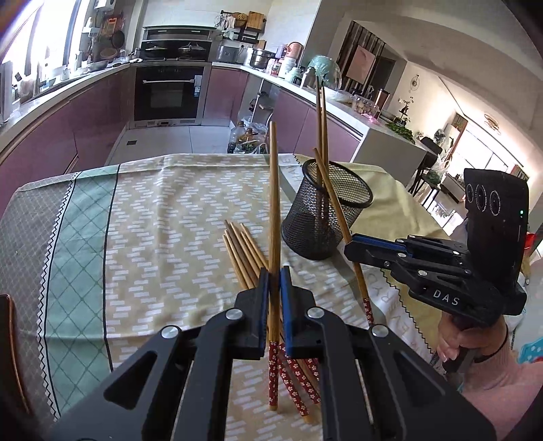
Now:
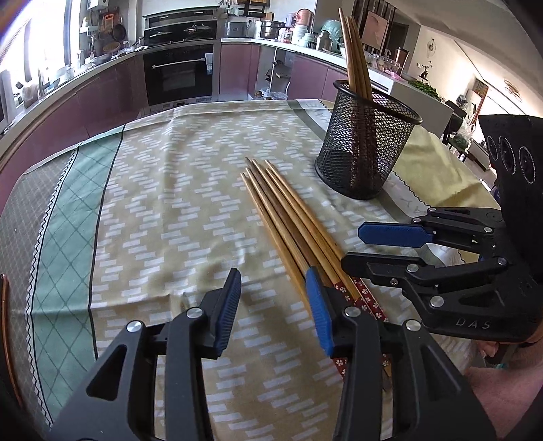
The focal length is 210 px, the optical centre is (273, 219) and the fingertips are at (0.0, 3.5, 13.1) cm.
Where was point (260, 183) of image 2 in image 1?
[235, 245]
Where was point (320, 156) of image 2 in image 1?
[286, 220]
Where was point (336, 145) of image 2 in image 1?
[301, 209]
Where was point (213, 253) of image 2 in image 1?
[200, 302]
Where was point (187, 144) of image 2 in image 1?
[176, 199]
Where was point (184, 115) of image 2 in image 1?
[173, 166]
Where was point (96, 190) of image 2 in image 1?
[98, 233]
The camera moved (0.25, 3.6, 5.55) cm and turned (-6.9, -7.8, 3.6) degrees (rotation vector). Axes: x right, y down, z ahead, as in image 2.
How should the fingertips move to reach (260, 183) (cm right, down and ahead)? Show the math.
Match in image 1: (235, 245)
Lens distortion: small
Without the rotation = (235, 245) rotated by (6.9, 7.8, -3.6) degrees = (265, 221)
Disparity in y = 221 - 183 = 38 px
Pixels from centre = 221 - 219 = 2 px
Depth = (focal length * move down - pixels from centre * move ahead) / disparity = (210 * 3.6 - 2 * 5.55) / 38 = (756 - 11.1) / 38 = 744.9 / 38 = 19.6 cm
Right of the camera = (x - centre x) * depth / focal length = (260 - 273) * 19.6 / 210 = -1.2 cm
Down from the camera = (y - centre y) * depth / focal length = (183 - 219) * 19.6 / 210 = -3.4 cm
Offset = (right, down, depth) - fingertips = (-1.2, -3.4, 19.6) - (0.0, 3.5, 13.1) = (-1.2, -6.9, 6.5) cm
If I closed now, would that point be between the fingertips? no
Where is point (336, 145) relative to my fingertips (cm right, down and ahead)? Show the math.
Match in image 1: (301, 209)
Lens distortion: too large to triangulate
Depth by eye: about 18.1 cm
Right of the camera: about 5.9 cm
Down from the camera: about -6.9 cm
Offset = (right, down, depth) - fingertips = (5.9, -6.9, 18.1) - (0.0, 3.5, 13.1) = (5.9, -10.4, 5.0) cm
If I closed now, would that point be between the fingertips? no
